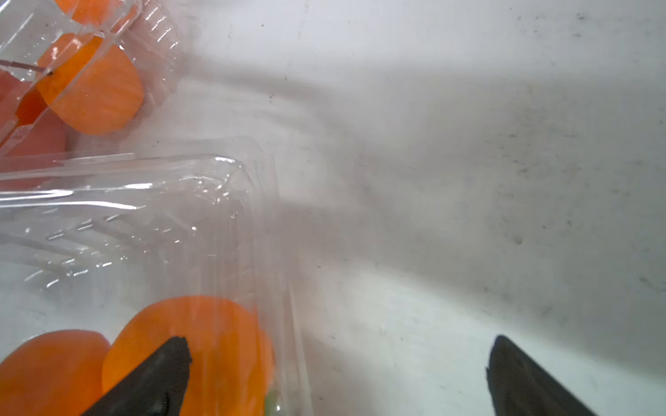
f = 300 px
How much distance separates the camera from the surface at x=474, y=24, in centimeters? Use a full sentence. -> The z-distance from the camera to the surface at x=474, y=24 is 14.5 cm.
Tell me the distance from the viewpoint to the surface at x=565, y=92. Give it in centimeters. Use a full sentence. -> Relative to the camera, the surface at x=565, y=92 sits at a depth of 13.0 cm.
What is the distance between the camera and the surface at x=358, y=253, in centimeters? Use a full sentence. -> From the lens, the surface at x=358, y=253 is about 15.4 cm away.
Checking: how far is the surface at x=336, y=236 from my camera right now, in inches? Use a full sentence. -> In this image, the depth of the surface at x=336, y=236 is roughly 6.2 in.
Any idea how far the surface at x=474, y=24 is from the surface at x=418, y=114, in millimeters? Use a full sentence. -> Measured point to point, the surface at x=474, y=24 and the surface at x=418, y=114 are 51 mm apart.
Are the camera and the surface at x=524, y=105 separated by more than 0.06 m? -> yes
